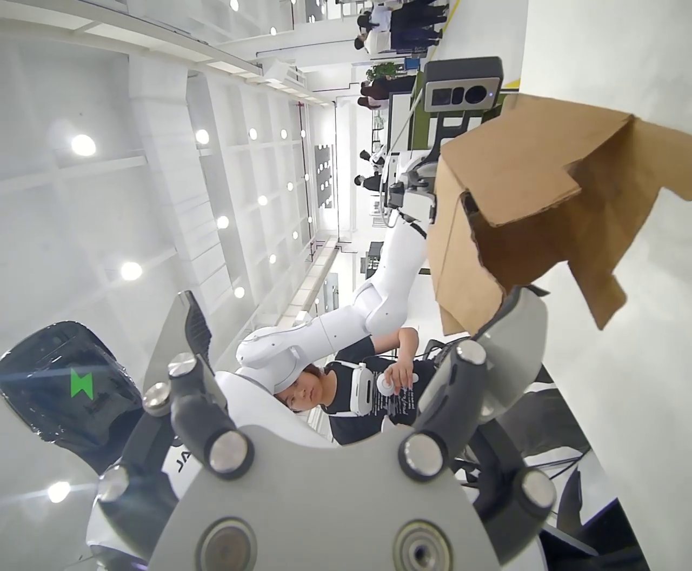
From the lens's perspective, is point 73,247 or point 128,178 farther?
point 128,178

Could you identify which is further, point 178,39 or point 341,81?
point 341,81

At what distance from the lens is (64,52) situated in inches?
116.57

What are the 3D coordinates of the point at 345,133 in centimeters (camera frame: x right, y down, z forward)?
(29.6, -346.9, 634.3)

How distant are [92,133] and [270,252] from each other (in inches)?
144.79

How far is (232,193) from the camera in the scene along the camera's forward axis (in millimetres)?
5109

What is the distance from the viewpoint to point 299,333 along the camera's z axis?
57.8cm

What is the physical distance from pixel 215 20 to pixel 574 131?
6.412 meters

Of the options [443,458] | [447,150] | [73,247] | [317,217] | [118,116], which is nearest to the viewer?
[443,458]

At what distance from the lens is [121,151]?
3.783 m

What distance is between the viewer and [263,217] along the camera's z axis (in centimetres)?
598.8

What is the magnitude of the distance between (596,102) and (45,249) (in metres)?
4.801

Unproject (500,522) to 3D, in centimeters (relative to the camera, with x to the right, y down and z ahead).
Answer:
(4.1, 6.1, 5.6)

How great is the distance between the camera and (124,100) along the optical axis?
3734 millimetres

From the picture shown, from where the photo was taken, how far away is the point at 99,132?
351.0cm

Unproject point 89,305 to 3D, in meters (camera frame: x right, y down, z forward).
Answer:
(-3.409, 0.466, 3.473)

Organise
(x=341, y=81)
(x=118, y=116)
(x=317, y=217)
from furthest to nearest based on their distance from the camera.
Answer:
(x=317, y=217), (x=341, y=81), (x=118, y=116)

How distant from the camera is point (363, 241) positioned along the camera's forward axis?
22.045 feet

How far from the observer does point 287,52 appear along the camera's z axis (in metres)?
4.776

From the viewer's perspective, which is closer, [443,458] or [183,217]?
[443,458]

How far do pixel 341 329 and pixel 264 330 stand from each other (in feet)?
0.575

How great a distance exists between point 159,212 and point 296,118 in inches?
173.73

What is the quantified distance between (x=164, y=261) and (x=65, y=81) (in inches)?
108.43
